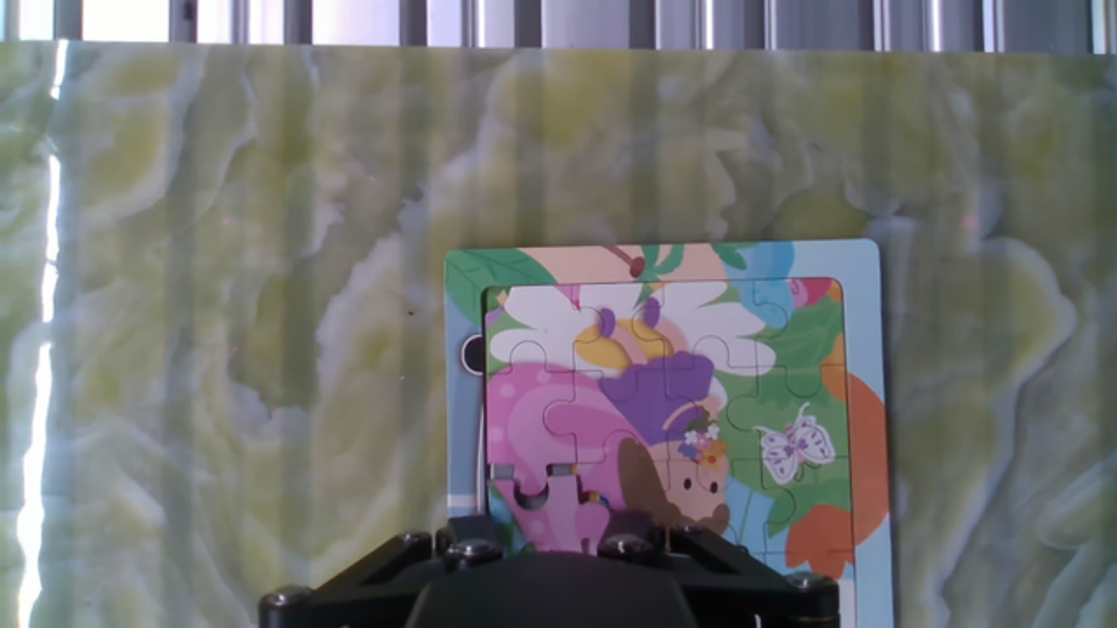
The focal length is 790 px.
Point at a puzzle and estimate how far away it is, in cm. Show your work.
Location: (665, 374)
Endpoints: (451, 442), (884, 432)
Span in pixels = sqrt((884 - 451)^2 + (442 - 432)^2) = 433 px
Physical span: about 14.5 cm
Depth = focal length * physical span / span in pixels = 790 * 14.5 / 433 = 26.5 cm
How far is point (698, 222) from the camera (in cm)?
27.1
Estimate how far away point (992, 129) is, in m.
0.273
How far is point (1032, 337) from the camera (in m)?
0.270
